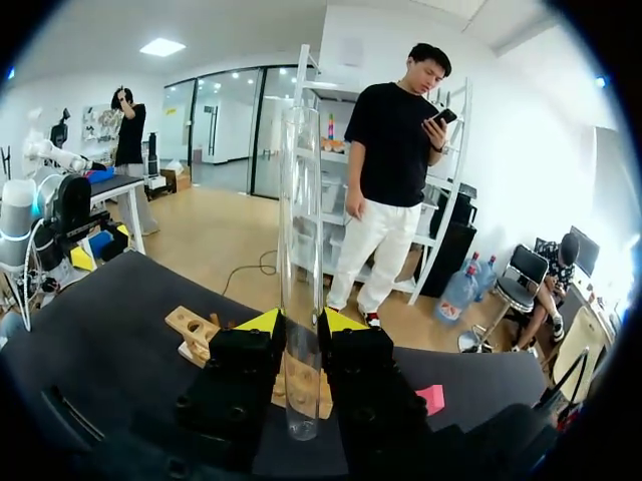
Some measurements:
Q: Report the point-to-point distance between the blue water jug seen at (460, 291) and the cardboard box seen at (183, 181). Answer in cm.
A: about 427.9 centimetres
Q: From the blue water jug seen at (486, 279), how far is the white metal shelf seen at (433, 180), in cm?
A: about 114.6 centimetres
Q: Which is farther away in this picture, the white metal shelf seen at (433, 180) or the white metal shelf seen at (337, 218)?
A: the white metal shelf seen at (337, 218)
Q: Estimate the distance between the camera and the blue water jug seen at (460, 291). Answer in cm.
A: about 120.9 centimetres
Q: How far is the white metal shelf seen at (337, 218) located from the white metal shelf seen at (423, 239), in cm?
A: about 62.7 centimetres
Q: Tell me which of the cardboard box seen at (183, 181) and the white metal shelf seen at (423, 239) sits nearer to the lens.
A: the white metal shelf
